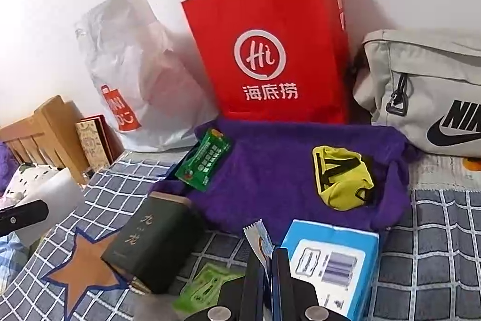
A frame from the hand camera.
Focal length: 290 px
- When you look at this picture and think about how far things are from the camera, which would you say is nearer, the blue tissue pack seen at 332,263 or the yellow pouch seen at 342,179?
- Comparing the blue tissue pack seen at 332,263 with the yellow pouch seen at 342,179, the nearer to the camera is the blue tissue pack.
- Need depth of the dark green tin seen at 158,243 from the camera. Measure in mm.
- From the viewpoint of this photo, the dark green tin seen at 158,243 is 311 mm away.
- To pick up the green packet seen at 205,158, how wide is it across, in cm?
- Edge to edge, the green packet seen at 205,158 spans 5.4 cm.
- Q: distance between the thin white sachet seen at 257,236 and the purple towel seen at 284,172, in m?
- Going straight from the thin white sachet seen at 257,236 to the purple towel seen at 284,172 covers 0.314 m.
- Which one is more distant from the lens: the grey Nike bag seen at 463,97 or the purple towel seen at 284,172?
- Comparing the grey Nike bag seen at 463,97 with the purple towel seen at 284,172, the object at greater depth is the purple towel.
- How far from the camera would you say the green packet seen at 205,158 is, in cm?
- The green packet seen at 205,158 lies at roughly 47.8 cm from the camera.
